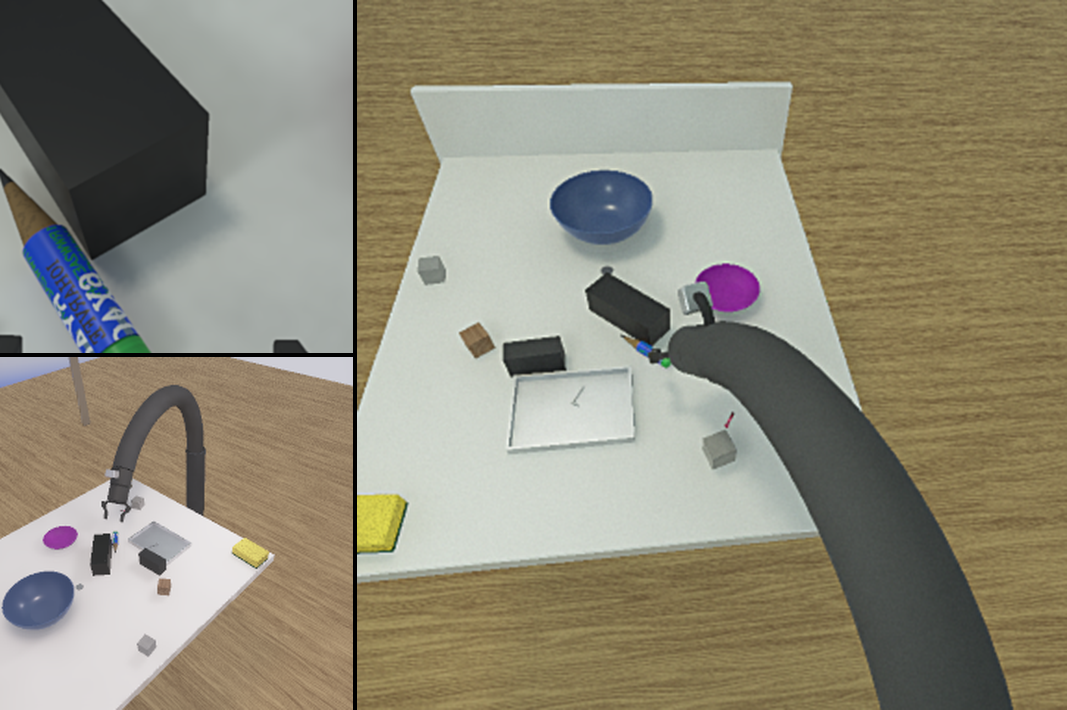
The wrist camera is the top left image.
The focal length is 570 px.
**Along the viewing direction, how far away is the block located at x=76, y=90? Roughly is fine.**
195 millimeters

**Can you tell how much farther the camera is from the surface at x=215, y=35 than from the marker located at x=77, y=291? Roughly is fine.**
92 millimeters

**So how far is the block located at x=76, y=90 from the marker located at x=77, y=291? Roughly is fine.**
68 millimeters

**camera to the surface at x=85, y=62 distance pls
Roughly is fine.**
203 millimeters

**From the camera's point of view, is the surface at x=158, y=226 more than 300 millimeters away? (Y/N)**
N

